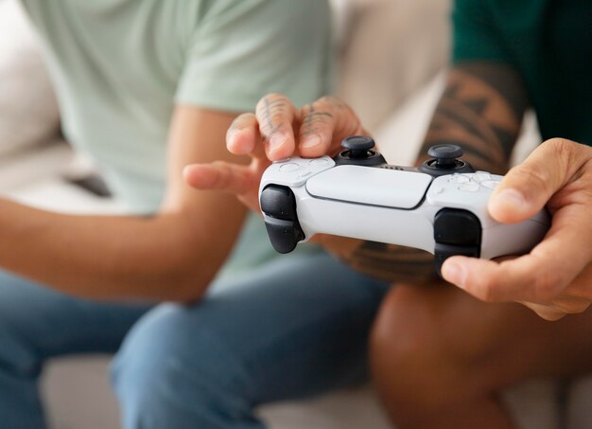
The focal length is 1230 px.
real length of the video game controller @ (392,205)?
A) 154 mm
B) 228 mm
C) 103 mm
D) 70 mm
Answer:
A
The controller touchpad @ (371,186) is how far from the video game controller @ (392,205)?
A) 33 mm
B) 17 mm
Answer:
B
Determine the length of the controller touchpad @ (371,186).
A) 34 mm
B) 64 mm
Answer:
B
